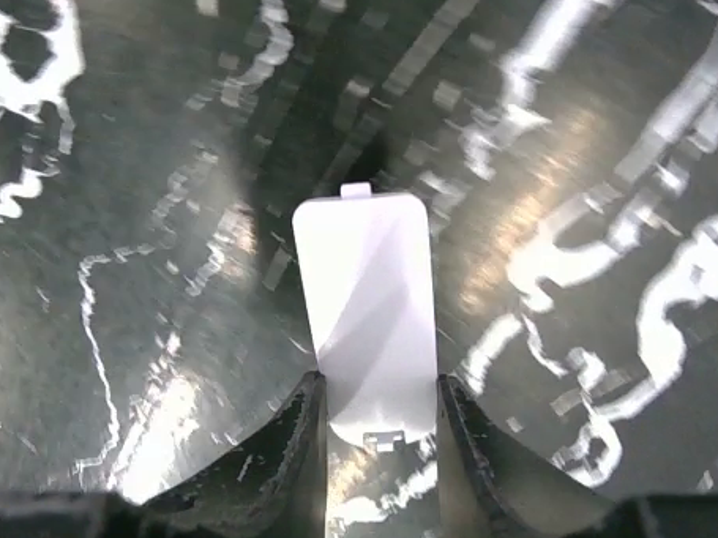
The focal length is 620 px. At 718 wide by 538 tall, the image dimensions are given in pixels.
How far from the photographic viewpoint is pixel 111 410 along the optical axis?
169 millimetres

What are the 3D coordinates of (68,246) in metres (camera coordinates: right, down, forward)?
(-0.066, -0.005, 0.146)

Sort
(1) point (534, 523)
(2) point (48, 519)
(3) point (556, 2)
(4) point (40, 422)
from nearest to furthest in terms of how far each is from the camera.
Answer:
1. (2) point (48, 519)
2. (1) point (534, 523)
3. (3) point (556, 2)
4. (4) point (40, 422)

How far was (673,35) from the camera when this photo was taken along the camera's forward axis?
12.9 cm

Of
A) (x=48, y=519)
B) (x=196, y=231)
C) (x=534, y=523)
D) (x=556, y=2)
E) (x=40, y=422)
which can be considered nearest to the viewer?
(x=48, y=519)

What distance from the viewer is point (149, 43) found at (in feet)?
0.41

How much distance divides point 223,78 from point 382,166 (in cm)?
3.8

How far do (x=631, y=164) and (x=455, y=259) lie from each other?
1.84 inches

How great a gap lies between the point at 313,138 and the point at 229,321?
0.170 ft

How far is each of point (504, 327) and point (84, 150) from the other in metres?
0.11

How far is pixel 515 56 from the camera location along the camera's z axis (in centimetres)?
13.0

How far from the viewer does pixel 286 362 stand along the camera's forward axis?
0.16m

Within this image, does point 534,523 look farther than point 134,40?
No

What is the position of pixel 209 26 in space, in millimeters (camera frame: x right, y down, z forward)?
(-29, -47, 124)

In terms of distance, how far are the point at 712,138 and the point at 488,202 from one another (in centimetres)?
5.4

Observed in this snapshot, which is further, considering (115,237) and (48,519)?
(115,237)

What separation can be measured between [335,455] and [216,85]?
0.11 metres

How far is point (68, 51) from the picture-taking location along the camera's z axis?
0.412 feet

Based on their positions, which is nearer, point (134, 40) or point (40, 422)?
point (134, 40)

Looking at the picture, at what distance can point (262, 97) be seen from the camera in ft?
0.43

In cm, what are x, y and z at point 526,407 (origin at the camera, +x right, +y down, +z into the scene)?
(4.9, 4.1, 17.7)

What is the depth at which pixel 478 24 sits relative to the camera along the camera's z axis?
0.13 metres

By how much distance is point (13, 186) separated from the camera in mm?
138
